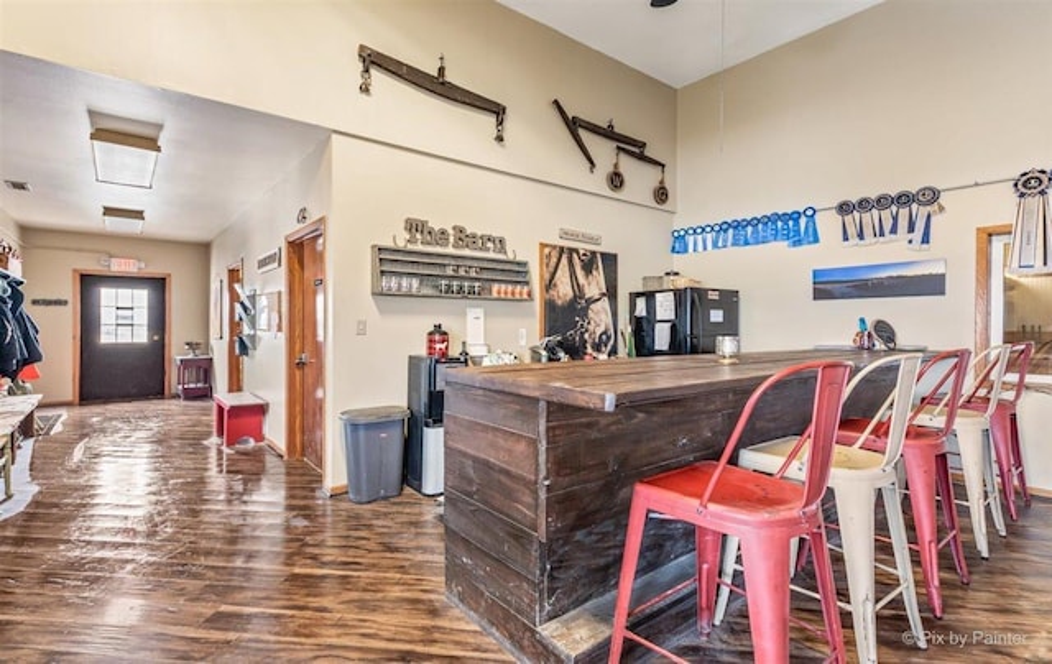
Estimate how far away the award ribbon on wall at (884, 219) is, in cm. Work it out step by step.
Endpoints: (883, 193), (884, 239)
True span ≈ 38.0 cm
Apparent span = √((884 - 883)² + (239 - 193)²) = 46 px
Focal length ≈ 520 px
Depth = focal length · true span / apparent span = 520 · 38.0 / 46 = 429.6 cm
